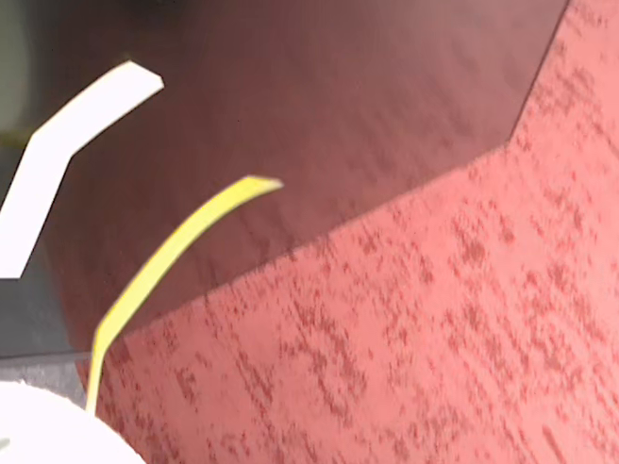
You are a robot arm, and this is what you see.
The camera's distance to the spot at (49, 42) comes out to 130mm.
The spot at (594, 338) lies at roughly 766mm from the camera.
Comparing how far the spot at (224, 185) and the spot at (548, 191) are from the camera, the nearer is the spot at (224, 185).
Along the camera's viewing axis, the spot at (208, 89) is 193mm out.
